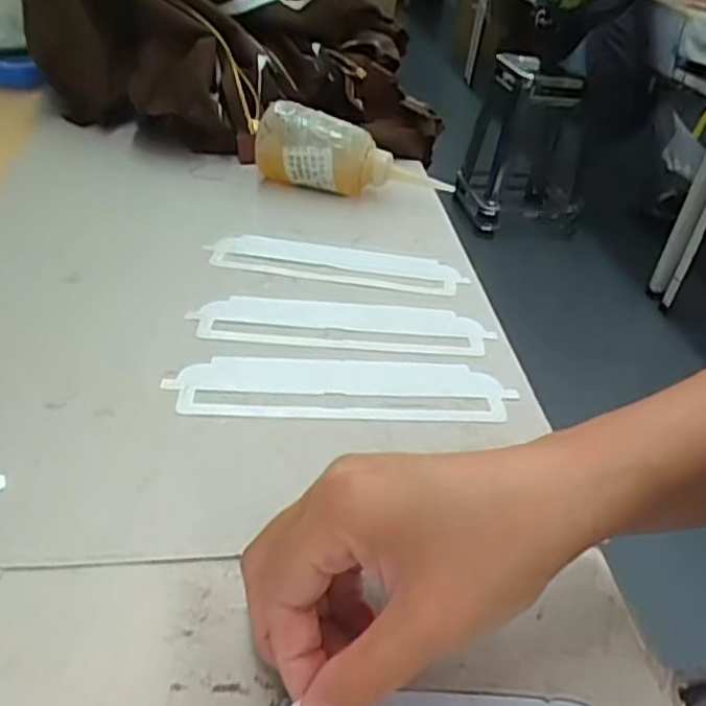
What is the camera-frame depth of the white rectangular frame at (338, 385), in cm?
37.9
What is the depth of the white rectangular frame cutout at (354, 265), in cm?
50.5
